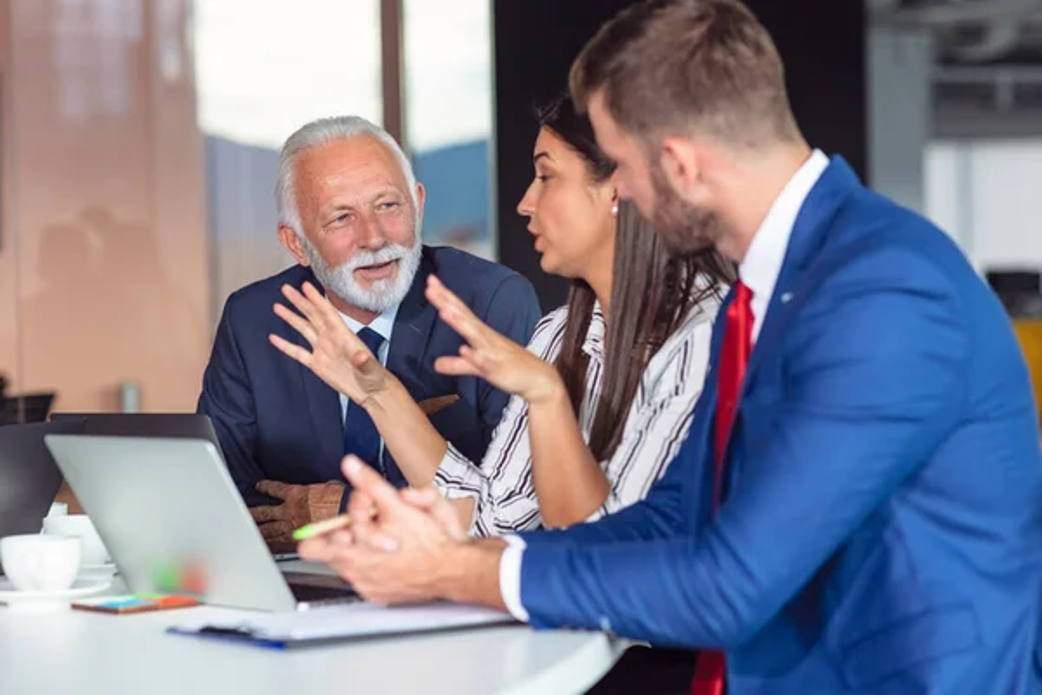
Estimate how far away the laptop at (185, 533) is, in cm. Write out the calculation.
Opposite edges: (45, 438), (296, 606)
Physical size ≈ 38.2 cm
Size in pixels = √((296 - 45)² + (606 - 438)²) = 302 px
Focal length ≈ 1540 px
Depth = focal length × physical size / size in pixels = 1540 × 38.2 / 302 = 194.8 cm
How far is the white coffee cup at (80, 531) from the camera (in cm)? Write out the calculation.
Opposite edges: (50, 515), (105, 564)
Physical size ≈ 11.4 cm
Size in pixels = √((105 - 50)² + (564 - 515)²) = 74 px
Depth = focal length × physical size / size in pixels = 1540 × 11.4 / 74 = 237.2 cm
